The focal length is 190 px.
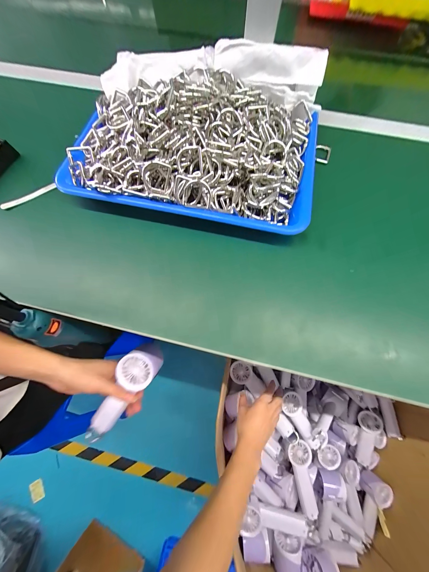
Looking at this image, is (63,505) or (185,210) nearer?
(185,210)

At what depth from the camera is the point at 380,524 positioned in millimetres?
598

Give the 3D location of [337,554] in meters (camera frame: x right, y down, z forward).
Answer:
(0.335, 0.732, 0.529)

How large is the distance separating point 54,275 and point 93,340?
0.16 metres

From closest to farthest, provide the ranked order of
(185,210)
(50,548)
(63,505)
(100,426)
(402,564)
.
(185,210) → (100,426) → (402,564) → (50,548) → (63,505)

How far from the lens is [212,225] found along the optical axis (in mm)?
261

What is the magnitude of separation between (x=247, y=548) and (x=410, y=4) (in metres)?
1.21

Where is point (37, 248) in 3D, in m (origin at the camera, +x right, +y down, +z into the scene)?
(-0.319, -0.068, 0.349)

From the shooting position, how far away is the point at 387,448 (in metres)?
0.66

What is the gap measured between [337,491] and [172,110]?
3.020ft

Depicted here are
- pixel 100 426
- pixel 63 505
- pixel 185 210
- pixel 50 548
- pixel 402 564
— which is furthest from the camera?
pixel 63 505

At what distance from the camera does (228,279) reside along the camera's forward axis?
44.0 centimetres

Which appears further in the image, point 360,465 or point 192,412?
point 192,412

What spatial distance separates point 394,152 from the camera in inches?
12.33

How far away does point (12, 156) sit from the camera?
0.964ft

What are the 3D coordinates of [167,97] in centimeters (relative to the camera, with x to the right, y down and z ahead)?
(-6.0, -23.7, 24.4)

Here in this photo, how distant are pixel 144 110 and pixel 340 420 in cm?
98.0

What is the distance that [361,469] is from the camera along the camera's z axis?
0.66 m

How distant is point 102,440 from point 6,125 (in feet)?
3.52

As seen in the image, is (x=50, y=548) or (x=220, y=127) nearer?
(x=220, y=127)

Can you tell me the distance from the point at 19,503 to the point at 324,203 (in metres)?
1.46

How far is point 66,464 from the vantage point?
0.86 meters

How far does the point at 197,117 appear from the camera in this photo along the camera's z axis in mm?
257
